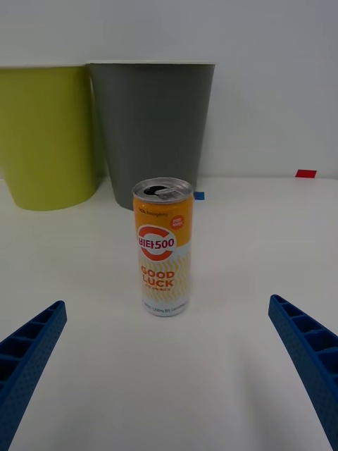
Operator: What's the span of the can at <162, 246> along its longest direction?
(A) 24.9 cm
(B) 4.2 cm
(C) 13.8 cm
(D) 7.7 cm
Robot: (C) 13.8 cm
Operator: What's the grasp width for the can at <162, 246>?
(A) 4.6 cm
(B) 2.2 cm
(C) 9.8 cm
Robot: (A) 4.6 cm
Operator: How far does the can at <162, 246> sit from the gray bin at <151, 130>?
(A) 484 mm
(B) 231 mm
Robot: (B) 231 mm
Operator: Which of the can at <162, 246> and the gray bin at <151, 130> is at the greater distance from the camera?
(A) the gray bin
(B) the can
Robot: (A) the gray bin
